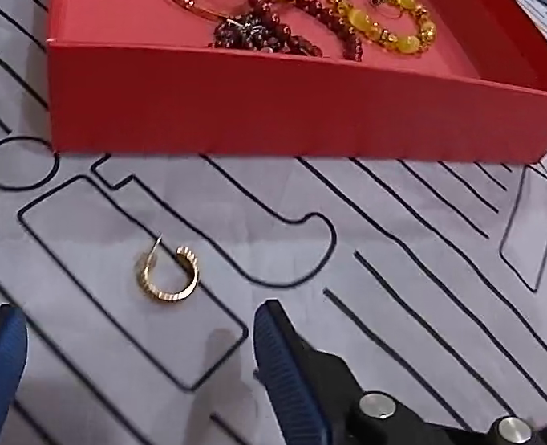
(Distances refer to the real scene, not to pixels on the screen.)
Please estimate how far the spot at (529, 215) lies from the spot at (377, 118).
108 millimeters

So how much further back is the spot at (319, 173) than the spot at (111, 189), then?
32 millimeters

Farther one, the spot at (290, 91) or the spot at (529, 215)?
the spot at (529, 215)

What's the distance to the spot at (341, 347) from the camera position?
154 millimeters

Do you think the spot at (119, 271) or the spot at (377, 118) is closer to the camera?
the spot at (119, 271)

